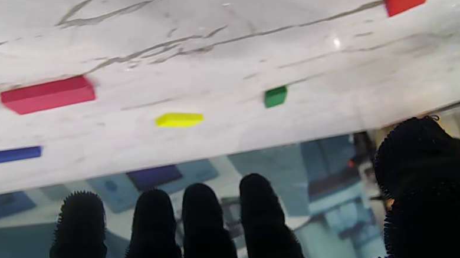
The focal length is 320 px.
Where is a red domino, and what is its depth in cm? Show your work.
Location: (49, 95)
Endpoints: (4, 104), (92, 86)
Size in pixels = sqrt((92 - 4)**2 + (104 - 86)**2) = 90 px
True size ~ 4.5 cm
Depth = focal length * true size / size in pixels = 320 * 4.5 / 90 = 16.0 cm
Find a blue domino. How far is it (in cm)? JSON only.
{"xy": [28, 152], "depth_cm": 26.8}
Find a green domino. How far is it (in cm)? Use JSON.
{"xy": [272, 102], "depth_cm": 31.0}
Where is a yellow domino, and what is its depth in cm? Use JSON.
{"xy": [174, 119], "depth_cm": 28.5}
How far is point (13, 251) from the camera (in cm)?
56.8
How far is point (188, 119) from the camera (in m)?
0.299
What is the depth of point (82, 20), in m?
0.117
